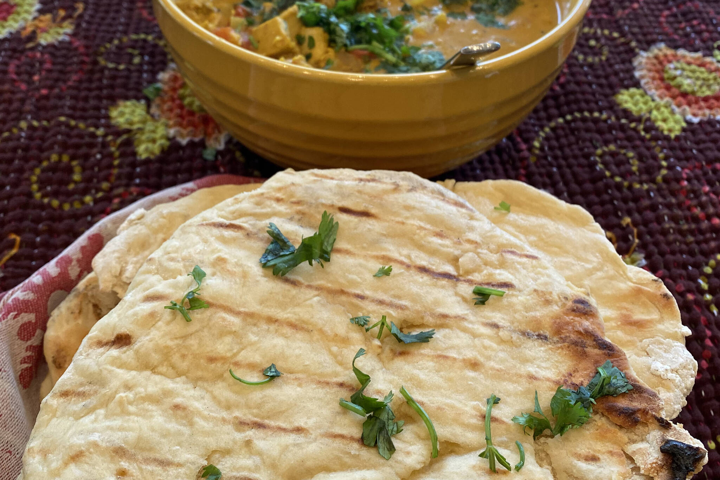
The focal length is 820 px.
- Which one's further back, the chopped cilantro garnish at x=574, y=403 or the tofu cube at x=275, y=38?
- The tofu cube.
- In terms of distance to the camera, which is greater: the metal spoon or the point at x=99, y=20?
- The point at x=99, y=20.
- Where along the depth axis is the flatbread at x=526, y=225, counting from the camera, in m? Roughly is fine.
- About 0.34 meters.
